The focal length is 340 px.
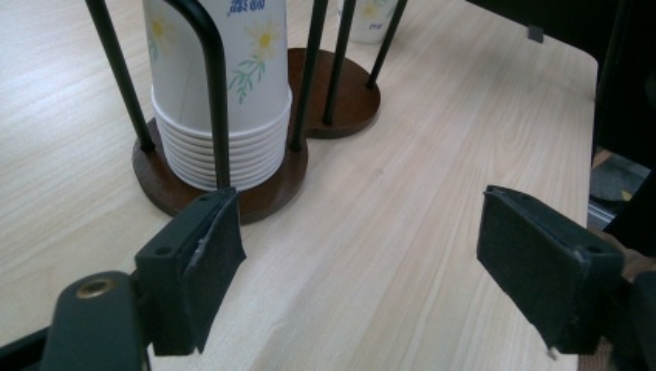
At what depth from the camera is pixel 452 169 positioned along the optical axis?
0.260 meters

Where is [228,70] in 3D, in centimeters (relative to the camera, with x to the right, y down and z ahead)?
(-4.1, -4.8, 13.8)

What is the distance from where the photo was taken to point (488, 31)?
0.434 meters

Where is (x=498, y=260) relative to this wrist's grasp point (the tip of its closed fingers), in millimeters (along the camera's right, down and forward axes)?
(36, 13, -24)

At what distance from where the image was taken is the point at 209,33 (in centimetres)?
10.1

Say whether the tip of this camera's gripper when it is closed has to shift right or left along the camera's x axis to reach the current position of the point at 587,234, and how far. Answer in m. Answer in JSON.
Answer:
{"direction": "right", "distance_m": 0.045}

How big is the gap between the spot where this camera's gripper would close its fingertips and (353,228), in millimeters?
98

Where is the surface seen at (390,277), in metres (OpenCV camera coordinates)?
(0.036, 0.053, 0.193)

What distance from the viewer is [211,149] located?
0.544ft

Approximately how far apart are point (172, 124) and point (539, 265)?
155mm

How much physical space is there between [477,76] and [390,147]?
0.169 meters

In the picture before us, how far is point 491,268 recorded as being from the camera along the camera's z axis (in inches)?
3.70

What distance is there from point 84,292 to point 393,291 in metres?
0.157

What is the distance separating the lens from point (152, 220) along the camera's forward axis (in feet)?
0.617

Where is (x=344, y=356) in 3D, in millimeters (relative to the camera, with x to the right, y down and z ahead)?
(8, 83, 163)

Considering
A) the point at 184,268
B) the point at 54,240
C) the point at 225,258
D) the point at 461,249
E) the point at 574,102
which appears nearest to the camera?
the point at 184,268

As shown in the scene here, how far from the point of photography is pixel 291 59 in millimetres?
290

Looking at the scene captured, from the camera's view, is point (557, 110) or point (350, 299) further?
point (557, 110)

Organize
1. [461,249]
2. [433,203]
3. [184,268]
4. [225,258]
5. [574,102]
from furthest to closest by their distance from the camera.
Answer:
1. [574,102]
2. [433,203]
3. [461,249]
4. [225,258]
5. [184,268]

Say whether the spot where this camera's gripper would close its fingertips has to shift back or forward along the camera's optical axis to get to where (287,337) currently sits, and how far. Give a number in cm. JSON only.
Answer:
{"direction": "forward", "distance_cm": 5.0}

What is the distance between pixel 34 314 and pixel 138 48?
21.8 centimetres

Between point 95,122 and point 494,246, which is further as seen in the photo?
point 95,122

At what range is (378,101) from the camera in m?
0.278

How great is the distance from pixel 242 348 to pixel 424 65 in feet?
1.028

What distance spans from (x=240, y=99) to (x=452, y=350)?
6.46 inches

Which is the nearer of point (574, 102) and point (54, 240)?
point (54, 240)

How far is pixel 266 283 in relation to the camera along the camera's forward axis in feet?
0.582
